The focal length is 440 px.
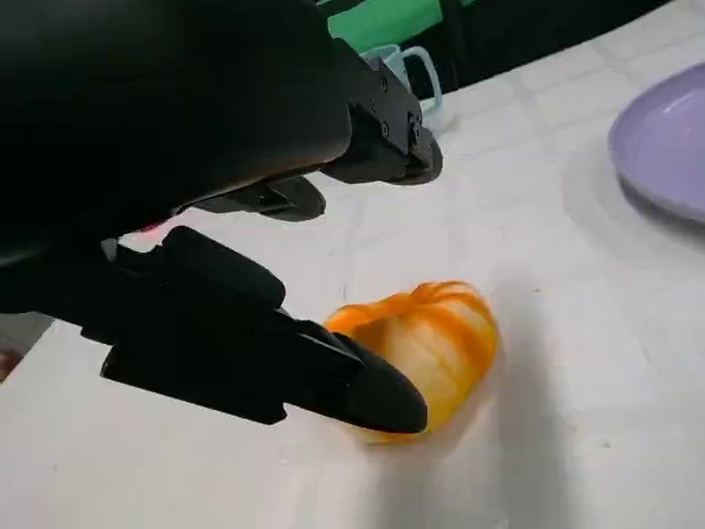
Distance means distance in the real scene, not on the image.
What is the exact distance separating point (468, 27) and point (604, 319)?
0.437 meters

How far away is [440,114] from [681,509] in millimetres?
438

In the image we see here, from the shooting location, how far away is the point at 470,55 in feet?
1.779

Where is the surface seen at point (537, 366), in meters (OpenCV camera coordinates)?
(0.092, 0.052, 0.223)

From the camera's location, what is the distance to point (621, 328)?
8.60 inches

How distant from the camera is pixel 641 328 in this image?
8.42 inches

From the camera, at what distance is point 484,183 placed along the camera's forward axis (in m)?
0.364

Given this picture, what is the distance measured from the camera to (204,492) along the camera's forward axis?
9.94 inches

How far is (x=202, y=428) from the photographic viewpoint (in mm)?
292

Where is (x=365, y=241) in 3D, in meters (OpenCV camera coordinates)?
(0.006, -0.021, 0.374)

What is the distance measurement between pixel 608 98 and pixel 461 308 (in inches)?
11.59

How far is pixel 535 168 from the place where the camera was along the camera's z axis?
1.149ft

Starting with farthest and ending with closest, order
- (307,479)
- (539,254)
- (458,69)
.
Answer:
1. (458,69)
2. (539,254)
3. (307,479)

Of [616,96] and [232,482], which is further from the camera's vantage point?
[616,96]

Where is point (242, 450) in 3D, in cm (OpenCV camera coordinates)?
(-7.0, 11.3, 26.4)

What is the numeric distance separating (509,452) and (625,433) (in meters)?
0.049

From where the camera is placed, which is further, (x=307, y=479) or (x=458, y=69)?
(x=458, y=69)

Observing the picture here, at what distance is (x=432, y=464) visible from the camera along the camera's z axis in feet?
0.684

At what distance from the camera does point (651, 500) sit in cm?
16.3

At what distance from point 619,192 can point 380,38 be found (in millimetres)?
409

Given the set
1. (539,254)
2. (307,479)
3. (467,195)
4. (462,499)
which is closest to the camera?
(462,499)

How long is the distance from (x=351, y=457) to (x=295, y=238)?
247 mm

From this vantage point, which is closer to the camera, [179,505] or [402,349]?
[402,349]
